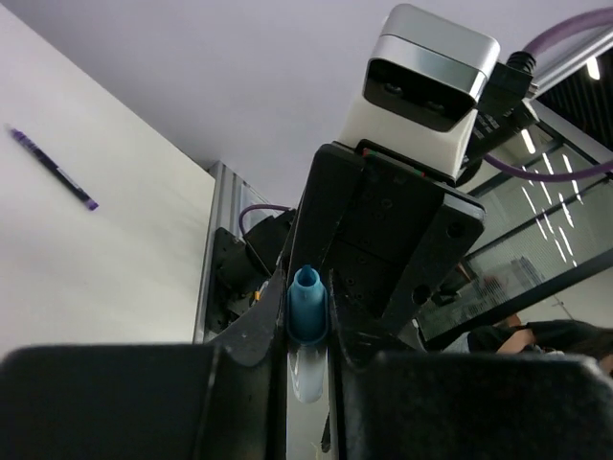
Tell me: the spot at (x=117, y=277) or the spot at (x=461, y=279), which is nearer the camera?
spot at (x=117, y=277)
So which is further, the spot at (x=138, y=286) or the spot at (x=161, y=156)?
spot at (x=161, y=156)
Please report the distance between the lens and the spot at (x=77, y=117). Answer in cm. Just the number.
50.7
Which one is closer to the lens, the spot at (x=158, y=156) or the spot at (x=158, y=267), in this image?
spot at (x=158, y=267)
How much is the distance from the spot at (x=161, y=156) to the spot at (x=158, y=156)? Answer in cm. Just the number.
0.8
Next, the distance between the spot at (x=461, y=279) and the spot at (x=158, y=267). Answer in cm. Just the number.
400.1
